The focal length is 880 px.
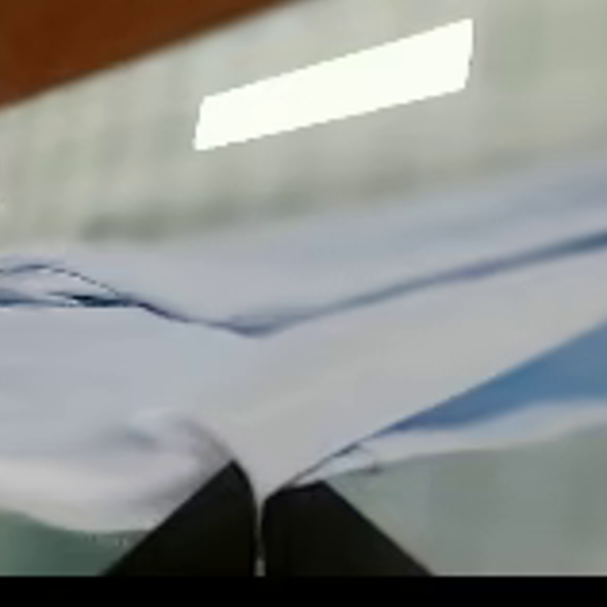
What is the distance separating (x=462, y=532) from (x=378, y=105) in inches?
10.96

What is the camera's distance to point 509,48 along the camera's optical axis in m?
0.530

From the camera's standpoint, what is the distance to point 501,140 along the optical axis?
0.516 meters

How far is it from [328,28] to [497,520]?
0.365 m

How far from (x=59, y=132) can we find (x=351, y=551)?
0.743 m

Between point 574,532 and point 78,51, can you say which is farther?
point 78,51

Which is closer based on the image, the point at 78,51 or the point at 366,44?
the point at 366,44

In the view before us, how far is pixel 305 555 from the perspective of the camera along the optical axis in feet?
0.468

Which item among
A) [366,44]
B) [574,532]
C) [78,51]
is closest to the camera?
[574,532]

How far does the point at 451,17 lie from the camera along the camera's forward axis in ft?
1.853

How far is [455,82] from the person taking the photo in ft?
1.799

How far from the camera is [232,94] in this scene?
0.679 metres

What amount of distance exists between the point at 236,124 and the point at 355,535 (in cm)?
55.0

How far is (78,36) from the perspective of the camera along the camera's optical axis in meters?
0.848

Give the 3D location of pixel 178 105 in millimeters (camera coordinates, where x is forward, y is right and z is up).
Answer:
(716, -102, 162)

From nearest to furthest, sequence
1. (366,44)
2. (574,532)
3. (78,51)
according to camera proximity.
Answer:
(574,532) < (366,44) < (78,51)

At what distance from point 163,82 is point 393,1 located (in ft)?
0.746

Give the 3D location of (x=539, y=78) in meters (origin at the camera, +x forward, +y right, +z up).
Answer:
(0.511, 0.134, 0.128)

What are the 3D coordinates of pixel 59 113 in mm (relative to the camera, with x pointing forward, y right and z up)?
(826, -232, 181)

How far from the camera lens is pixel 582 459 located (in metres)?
0.438

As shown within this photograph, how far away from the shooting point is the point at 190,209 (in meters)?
0.667

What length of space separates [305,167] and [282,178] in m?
0.020
